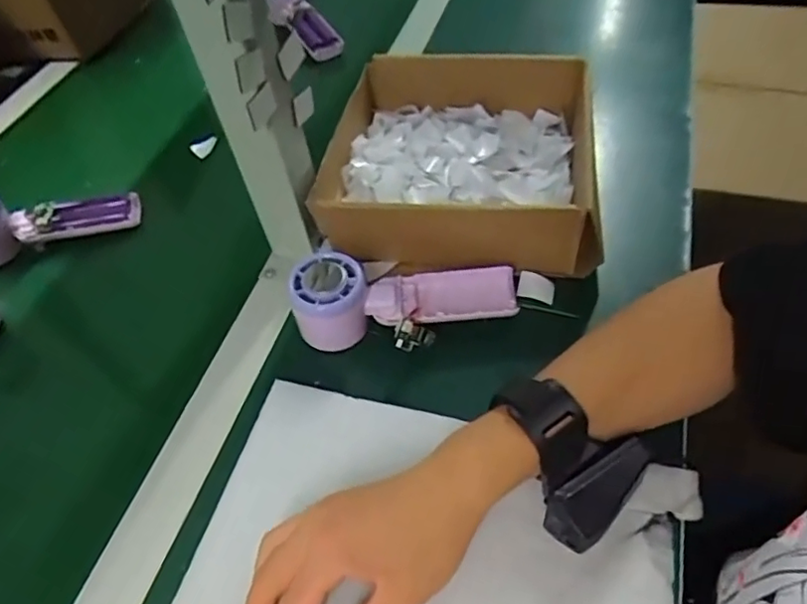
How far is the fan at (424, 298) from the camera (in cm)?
44.4
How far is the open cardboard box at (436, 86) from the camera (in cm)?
52.9
